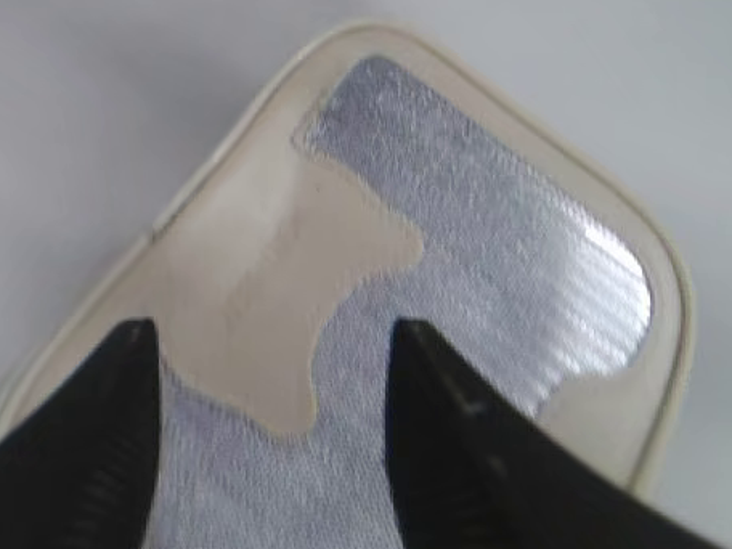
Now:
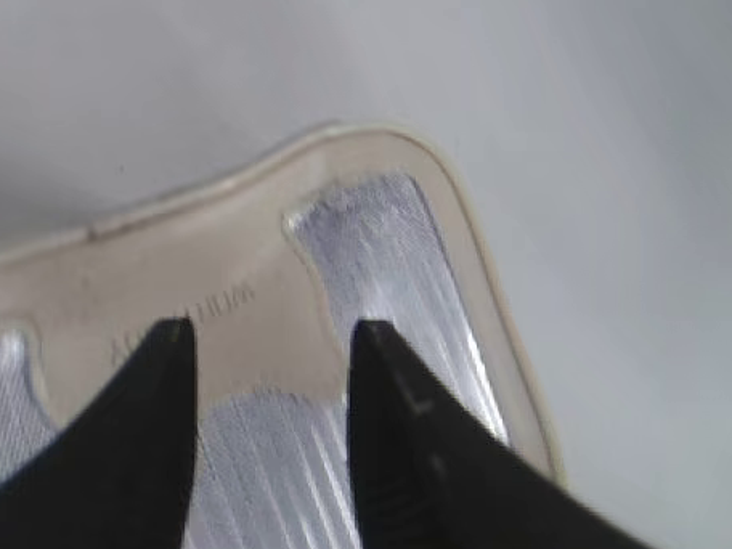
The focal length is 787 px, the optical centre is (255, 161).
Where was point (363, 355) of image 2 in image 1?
on the gripper
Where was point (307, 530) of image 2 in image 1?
hidden
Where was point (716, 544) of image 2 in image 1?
out of view
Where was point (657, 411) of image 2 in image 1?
out of view
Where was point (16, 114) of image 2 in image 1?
[81, 121]
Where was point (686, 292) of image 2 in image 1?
out of view
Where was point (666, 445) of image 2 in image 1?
out of view
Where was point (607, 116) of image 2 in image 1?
out of view
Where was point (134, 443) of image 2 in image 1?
on the gripper
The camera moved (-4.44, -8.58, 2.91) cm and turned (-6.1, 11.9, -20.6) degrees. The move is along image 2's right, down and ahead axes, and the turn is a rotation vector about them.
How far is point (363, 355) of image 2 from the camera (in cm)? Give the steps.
Same point in image 1: it moves with the camera, so can't triangulate
Estimated depth ~ 10.6 cm
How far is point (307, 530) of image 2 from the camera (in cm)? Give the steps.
Same point in image 1: hidden, so can't triangulate
Estimated depth ~ 32.7 cm
